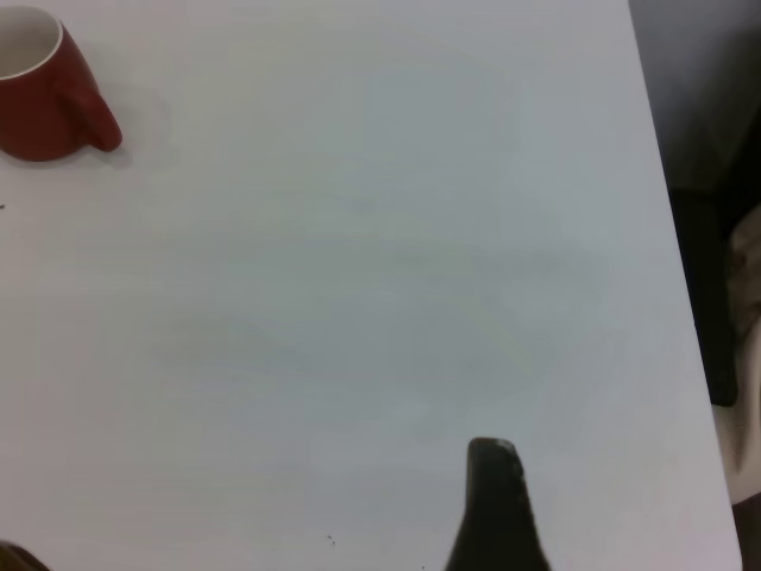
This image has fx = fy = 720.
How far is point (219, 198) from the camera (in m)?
0.56
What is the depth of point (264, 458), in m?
0.47
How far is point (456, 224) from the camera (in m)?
0.56
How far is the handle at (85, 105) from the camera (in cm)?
53.3
